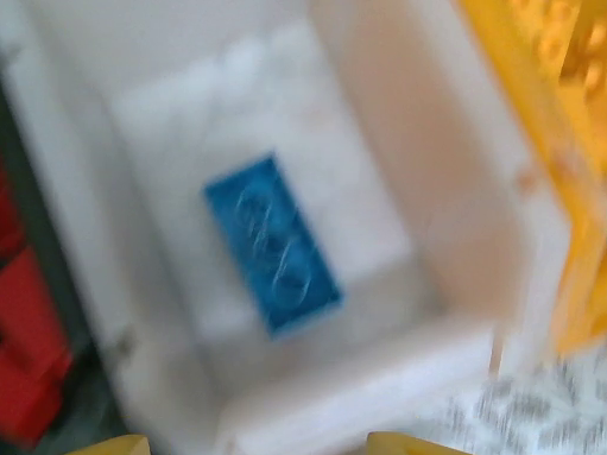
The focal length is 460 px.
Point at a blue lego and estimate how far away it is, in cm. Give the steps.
Location: (285, 272)
Edges: (236, 172), (308, 317)
Apparent size = sqrt((308 - 236)^2 + (317 - 172)^2) = 162 px
Physical size ≈ 6.1 cm
Distance = focal length * physical size / apparent size = 460 * 6.1 / 162 = 17.3 cm
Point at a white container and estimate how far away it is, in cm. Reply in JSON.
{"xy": [143, 100], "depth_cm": 20.4}
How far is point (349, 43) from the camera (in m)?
0.17
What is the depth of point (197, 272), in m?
0.20
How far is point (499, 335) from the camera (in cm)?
14.4
